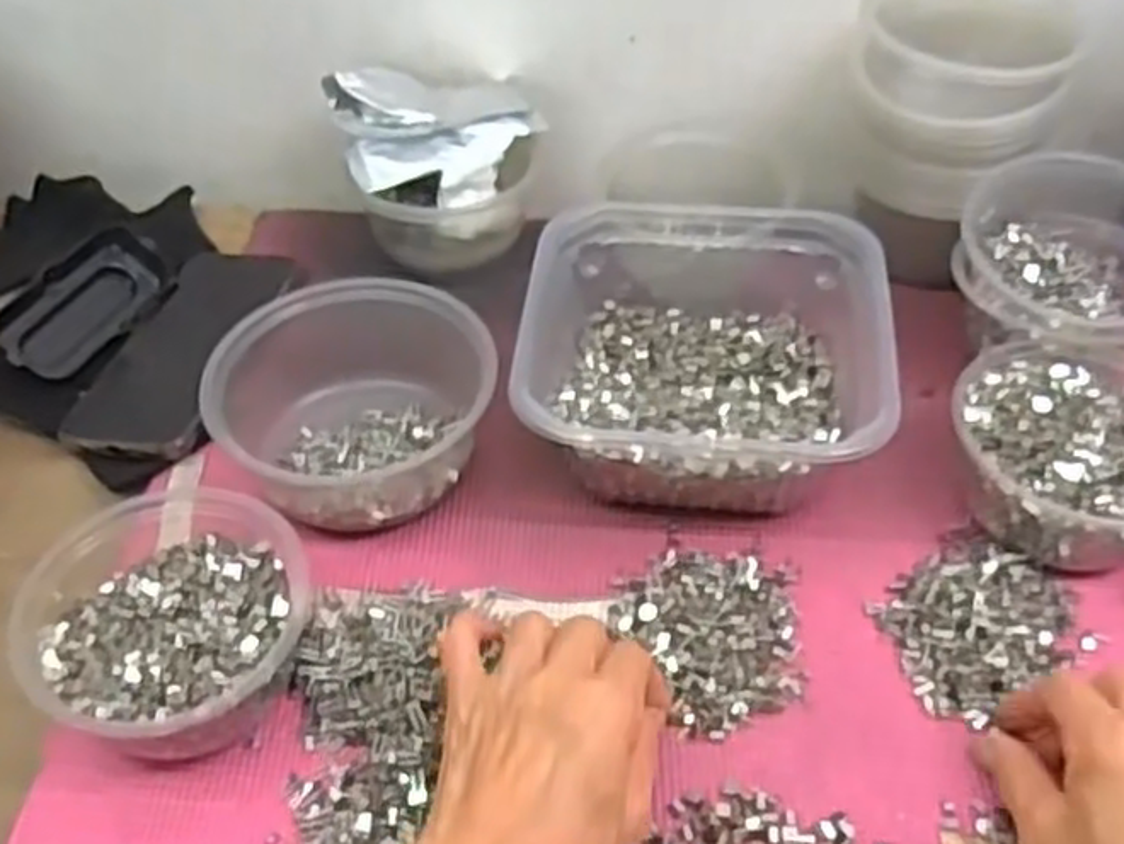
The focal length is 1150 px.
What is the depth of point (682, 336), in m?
0.547
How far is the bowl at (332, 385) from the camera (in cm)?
56.3
